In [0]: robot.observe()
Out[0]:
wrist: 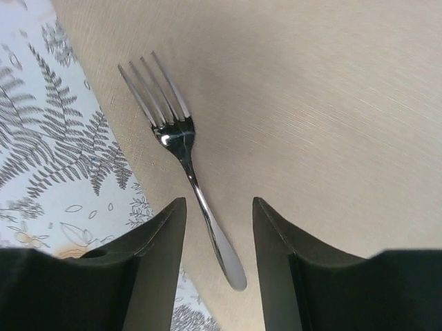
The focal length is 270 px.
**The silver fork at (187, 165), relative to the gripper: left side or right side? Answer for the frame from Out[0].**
My answer: left.

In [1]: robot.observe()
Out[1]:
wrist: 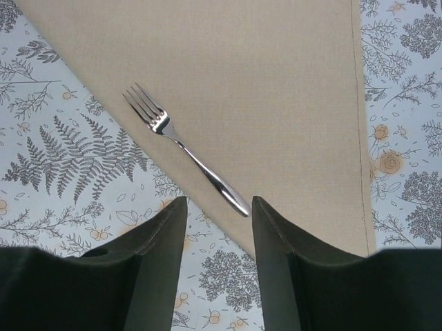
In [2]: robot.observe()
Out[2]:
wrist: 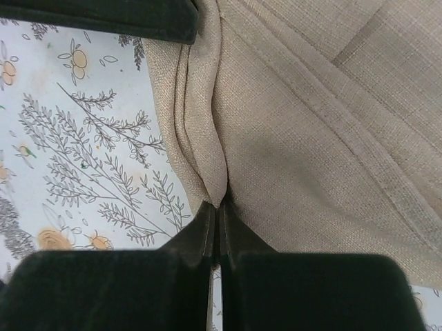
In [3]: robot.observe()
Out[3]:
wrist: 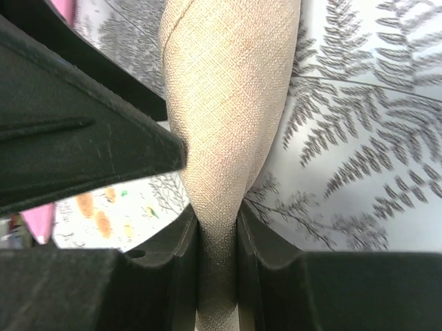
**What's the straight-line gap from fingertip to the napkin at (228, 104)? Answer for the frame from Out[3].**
The gap is 2.5 in.

